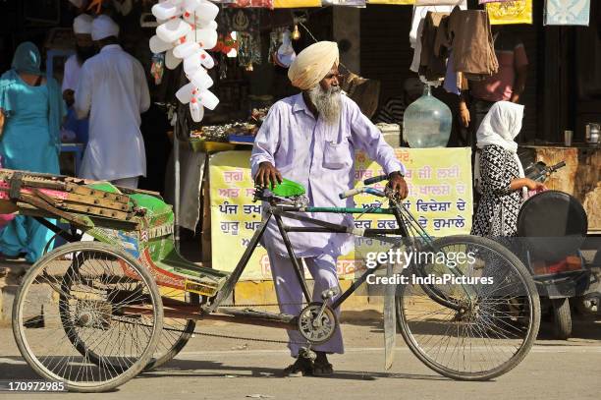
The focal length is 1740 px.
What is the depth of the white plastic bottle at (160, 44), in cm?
1216.0
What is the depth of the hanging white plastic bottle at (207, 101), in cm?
1226.3
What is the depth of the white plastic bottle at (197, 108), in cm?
1228.6
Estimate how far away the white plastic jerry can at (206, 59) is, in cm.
1226.3
